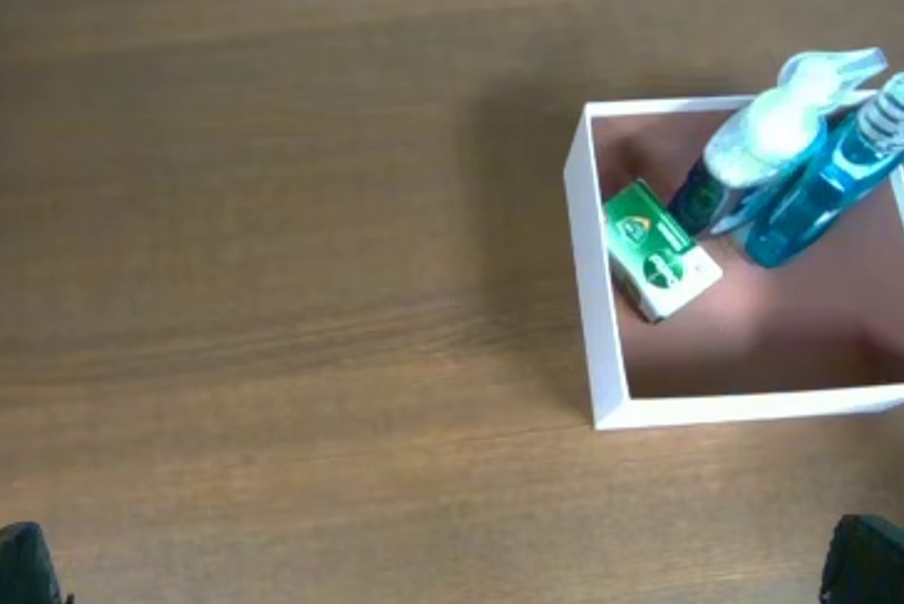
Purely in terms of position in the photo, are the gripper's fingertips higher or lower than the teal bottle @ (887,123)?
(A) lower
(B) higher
(A)

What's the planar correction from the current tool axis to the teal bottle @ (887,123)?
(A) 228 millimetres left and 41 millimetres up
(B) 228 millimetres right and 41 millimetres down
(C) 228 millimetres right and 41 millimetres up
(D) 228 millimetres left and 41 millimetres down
(B)

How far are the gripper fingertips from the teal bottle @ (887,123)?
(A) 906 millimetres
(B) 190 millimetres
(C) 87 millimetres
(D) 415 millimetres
(D)

